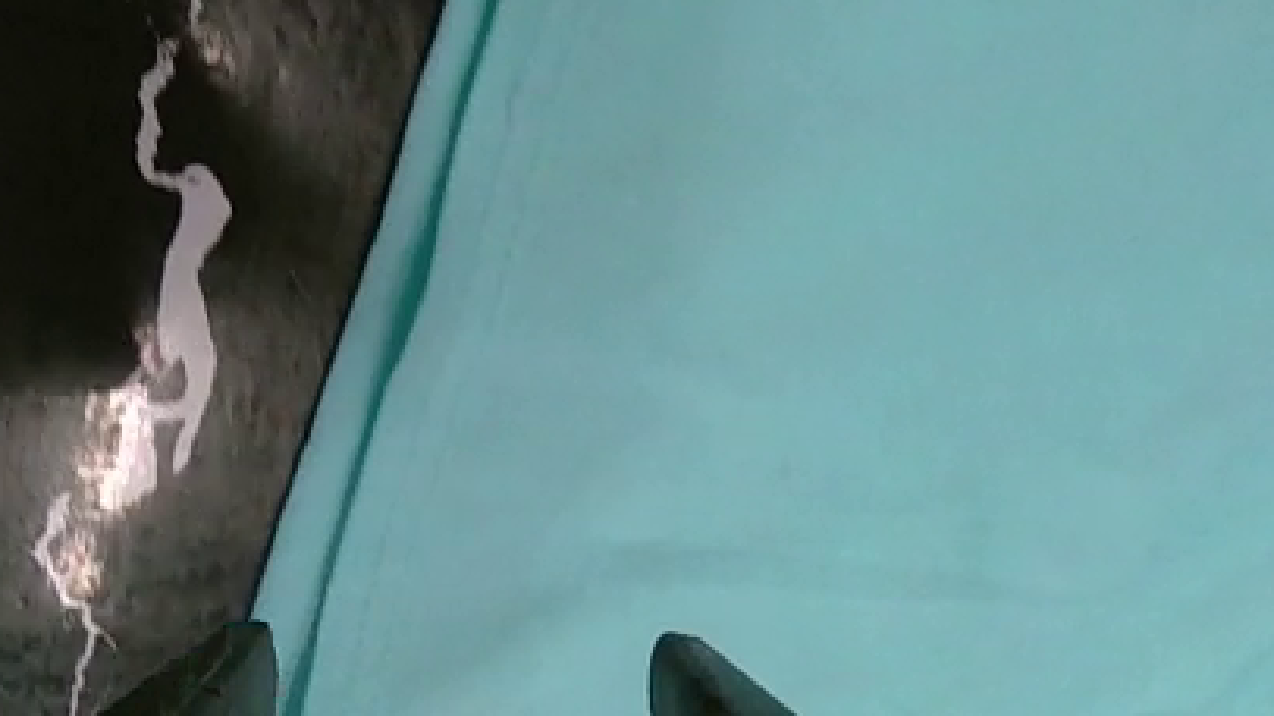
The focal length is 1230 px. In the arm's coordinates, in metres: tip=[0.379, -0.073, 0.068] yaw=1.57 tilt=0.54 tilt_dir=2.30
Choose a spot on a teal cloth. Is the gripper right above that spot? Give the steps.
Teal cloth: pixel (924, 274)
Going straight down, the gripper lands at: (318, 466)
Error right in the picture ≈ 0.116 m
Error up in the picture ≈ 0.019 m
Picture right, in the arm's axes = (cos(yaw), sin(yaw)) = (cos(1.57), sin(1.57)) = (0.001, 1.000)
Picture up, in the arm's axes = (-sin(yaw), cos(yaw)) = (-1.000, 0.001)
Move = error right · picture right + error up · picture up = 0.116 · (0.001, 1.000) + 0.019 · (-1.000, 0.001) = (-0.019, 0.116) m
New position = tip + move = (0.379, -0.073) + (-0.019, 0.116) = (0.360, 0.043) m
Distance to move = √((-0.019)² + 0.116²) = 0.118 m
Lined up (within 0.02 m)? 0.118 ≥ 0.02, so no
